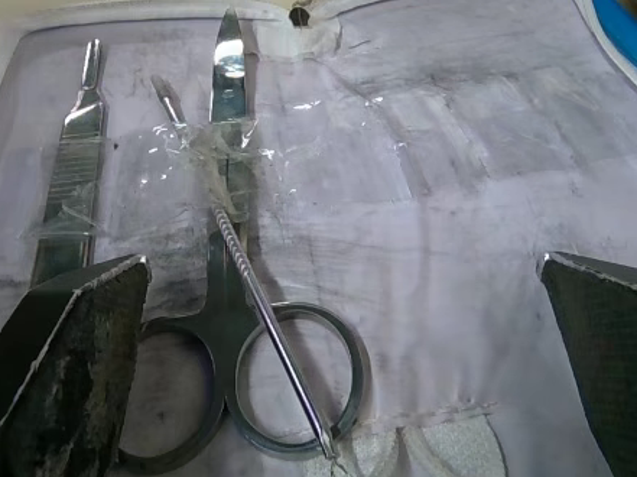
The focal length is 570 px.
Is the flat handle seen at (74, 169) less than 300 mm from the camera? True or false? True
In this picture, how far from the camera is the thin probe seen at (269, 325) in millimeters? 99 mm
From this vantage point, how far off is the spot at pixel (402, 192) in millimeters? 118 mm
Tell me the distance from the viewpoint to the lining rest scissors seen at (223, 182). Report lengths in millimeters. 123 mm
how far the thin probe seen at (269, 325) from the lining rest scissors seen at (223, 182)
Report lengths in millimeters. 39 mm
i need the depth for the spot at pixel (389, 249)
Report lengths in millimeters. 109 mm
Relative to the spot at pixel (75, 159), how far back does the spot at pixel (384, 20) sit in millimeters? 35 mm
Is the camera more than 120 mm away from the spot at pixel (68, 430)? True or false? False
